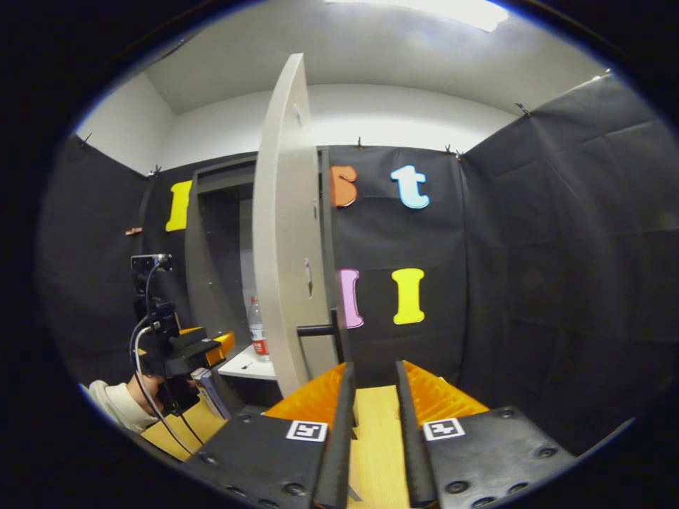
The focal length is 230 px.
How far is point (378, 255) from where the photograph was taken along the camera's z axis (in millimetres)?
1014

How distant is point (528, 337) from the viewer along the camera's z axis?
562 millimetres

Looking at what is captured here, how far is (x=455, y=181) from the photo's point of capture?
41.81 inches

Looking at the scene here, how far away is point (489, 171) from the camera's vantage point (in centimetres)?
80.5

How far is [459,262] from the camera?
1.011 meters

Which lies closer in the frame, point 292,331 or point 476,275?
point 292,331

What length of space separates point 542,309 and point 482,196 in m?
0.649

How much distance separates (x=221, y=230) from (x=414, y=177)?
0.927 metres

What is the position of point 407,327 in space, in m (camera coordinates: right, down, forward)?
(0.317, 0.397, 0.991)

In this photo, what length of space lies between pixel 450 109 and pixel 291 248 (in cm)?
186.5

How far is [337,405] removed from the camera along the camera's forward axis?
0.273ft

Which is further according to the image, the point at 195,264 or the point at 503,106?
the point at 503,106

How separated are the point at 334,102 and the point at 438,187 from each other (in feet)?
3.192

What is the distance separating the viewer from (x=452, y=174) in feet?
3.507

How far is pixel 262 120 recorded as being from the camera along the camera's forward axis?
3.496ft

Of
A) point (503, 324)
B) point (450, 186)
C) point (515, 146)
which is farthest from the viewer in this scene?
point (450, 186)

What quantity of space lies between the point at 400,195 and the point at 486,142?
1.766ft

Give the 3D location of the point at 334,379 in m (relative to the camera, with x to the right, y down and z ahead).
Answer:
(-0.006, 0.082, 0.114)

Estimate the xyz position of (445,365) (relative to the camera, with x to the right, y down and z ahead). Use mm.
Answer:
(542, 673, 967)

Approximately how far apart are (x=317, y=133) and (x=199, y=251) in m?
1.057

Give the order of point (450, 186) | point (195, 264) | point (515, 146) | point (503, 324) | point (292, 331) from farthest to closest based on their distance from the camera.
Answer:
1. point (450, 186)
2. point (503, 324)
3. point (515, 146)
4. point (195, 264)
5. point (292, 331)

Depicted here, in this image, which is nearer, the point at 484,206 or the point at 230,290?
the point at 230,290

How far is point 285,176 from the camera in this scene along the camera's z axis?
15.9cm
